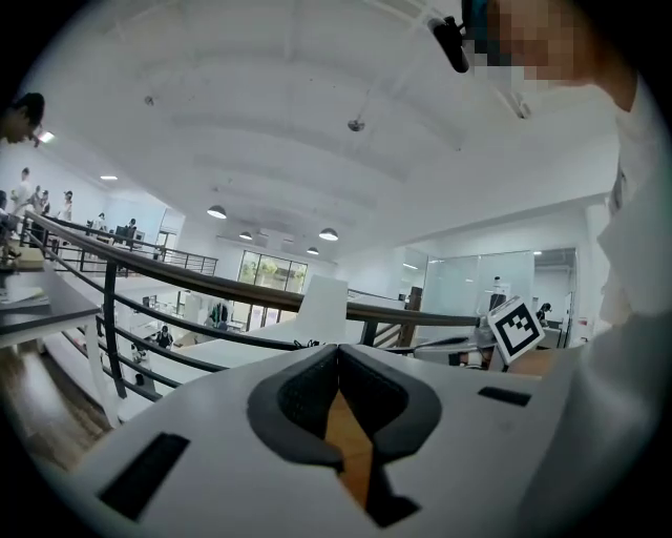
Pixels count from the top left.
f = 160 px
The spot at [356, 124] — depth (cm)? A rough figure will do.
around 140 cm
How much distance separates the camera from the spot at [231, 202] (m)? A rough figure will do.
around 4.59 m
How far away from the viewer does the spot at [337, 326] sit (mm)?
around 444 mm
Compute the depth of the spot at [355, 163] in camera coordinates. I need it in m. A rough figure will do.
around 2.99 m
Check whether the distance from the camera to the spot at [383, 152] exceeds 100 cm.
yep
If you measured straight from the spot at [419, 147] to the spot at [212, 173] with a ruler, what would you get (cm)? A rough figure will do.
around 504 cm
